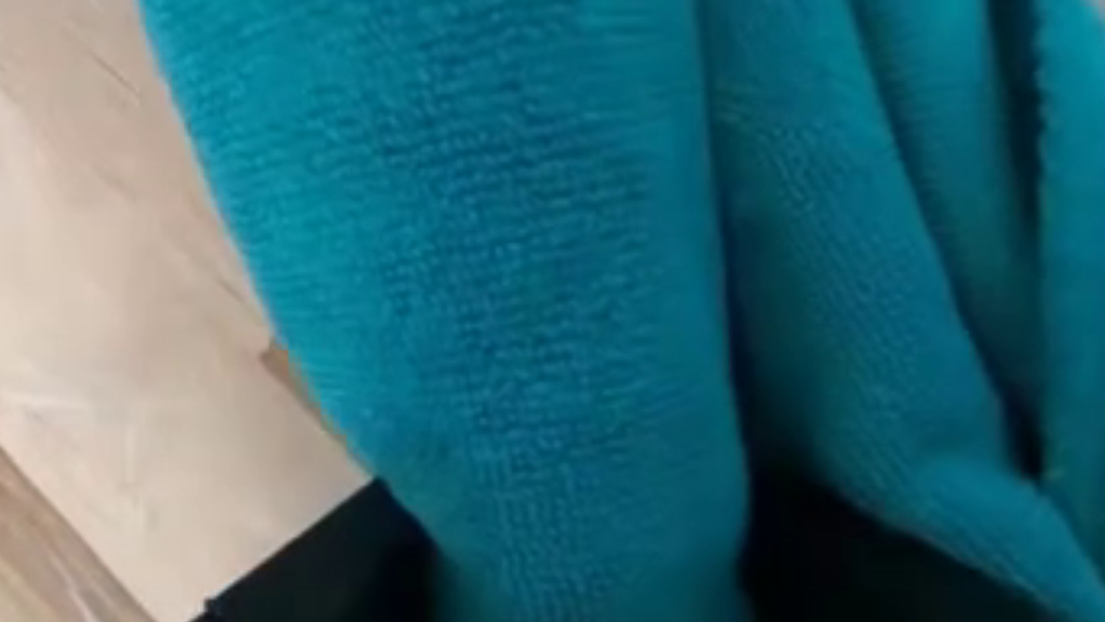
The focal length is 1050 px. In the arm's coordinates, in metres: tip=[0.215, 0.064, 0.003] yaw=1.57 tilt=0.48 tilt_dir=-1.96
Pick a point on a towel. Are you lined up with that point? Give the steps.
Towel: at (536, 150)
Going straight down, the gripper lands at: (602, 525)
Error right in the image ≈ 0.004 m
Error up in the image ≈ 0.039 m
Image right, in the arm's axes = (cos(yaw), sin(yaw)) = (cos(1.57), sin(1.57)) = (0.001, 1.000)
Image up, in the arm's axes = (-sin(yaw), cos(yaw)) = (-1.000, 0.001)
Move = error right × image right + error up × image up = 0.004 × (0.001, 1.000) + 0.039 × (-1.000, 0.001) = (-0.039, 0.004) m
Target = tip + move = (0.215, 0.064) + (-0.039, 0.004) = (0.176, 0.068) m
Distance to move = √((-0.039)² + 0.004²) = 0.039 m
Lined up (within 0.02 m)? 0.039 ≥ 0.02, so no
